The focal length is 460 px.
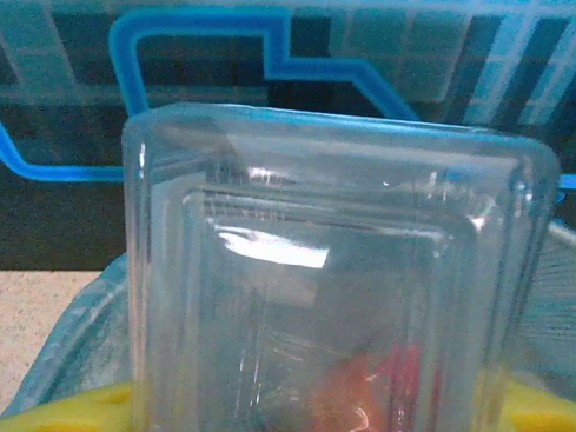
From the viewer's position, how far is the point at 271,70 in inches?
12.51

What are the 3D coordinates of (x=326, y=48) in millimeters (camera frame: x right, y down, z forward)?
(26, -110, 305)

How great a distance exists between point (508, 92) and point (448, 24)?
0.08m

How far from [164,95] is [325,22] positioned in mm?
125

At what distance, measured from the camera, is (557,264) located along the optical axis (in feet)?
0.67

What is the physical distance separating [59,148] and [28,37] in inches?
3.82

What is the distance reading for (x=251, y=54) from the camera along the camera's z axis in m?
0.31

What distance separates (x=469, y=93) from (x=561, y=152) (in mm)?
111

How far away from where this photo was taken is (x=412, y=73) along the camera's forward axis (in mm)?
320

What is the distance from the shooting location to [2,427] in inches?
2.62

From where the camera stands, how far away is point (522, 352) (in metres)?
0.24

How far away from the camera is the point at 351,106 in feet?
1.12

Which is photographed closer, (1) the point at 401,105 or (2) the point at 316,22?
(2) the point at 316,22

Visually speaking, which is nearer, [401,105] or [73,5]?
[73,5]

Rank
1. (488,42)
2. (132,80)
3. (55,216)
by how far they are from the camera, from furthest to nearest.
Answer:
(55,216) > (132,80) > (488,42)

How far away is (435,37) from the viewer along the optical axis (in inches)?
11.77

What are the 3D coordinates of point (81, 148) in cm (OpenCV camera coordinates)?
(-16.6, -5.4, 37.0)

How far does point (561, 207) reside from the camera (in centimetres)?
43.3

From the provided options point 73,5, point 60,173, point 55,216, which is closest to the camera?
point 73,5

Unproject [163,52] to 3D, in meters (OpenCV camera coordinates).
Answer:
(-0.083, -0.108, 0.306)

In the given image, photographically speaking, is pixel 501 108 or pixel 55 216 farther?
pixel 55 216

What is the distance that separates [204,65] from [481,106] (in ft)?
0.67
